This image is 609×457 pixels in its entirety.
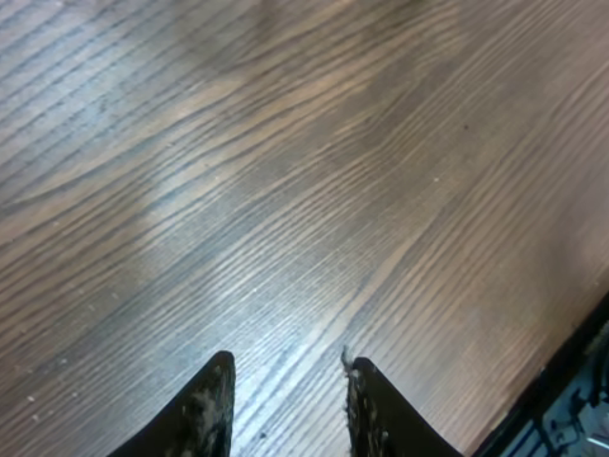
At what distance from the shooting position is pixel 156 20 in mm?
215

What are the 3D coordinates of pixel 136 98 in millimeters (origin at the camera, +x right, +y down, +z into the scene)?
(-89, -69, 215)

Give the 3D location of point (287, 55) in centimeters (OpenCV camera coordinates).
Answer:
(-1.0, -10.5, 24.9)

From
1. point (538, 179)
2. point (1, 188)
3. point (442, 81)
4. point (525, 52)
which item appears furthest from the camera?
point (538, 179)

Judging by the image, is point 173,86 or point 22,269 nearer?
point 22,269

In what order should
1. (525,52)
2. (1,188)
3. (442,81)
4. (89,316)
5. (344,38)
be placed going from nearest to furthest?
(1,188) < (89,316) < (344,38) < (442,81) < (525,52)

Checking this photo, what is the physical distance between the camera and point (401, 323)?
0.310 m

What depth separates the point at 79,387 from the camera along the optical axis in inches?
8.58

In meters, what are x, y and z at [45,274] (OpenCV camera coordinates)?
(-0.131, 0.023, 0.206)

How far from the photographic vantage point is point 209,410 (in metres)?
0.068

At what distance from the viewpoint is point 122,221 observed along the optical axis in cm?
21.9

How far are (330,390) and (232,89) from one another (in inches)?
8.22

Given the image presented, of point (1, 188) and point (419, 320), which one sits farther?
point (419, 320)

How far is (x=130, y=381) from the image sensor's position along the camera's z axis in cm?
23.0

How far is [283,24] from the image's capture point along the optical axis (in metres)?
0.245

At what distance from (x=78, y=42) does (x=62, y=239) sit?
0.323 feet

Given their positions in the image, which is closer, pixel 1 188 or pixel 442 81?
pixel 1 188

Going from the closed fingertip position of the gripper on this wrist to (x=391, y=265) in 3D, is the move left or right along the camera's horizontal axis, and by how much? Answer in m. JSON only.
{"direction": "right", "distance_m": 0.065}

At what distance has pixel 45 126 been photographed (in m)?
0.199

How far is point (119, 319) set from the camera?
0.224 metres

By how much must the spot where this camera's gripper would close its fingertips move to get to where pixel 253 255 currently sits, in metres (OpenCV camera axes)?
(-0.029, -0.017, 0.158)

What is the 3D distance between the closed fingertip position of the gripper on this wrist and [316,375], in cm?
19.9

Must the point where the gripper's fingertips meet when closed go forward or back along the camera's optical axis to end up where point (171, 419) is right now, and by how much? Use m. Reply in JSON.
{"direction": "back", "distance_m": 0.033}

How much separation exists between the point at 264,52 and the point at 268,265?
0.420 feet

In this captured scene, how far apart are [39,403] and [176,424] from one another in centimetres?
20.1

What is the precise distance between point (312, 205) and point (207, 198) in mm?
68

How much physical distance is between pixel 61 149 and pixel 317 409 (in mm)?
227
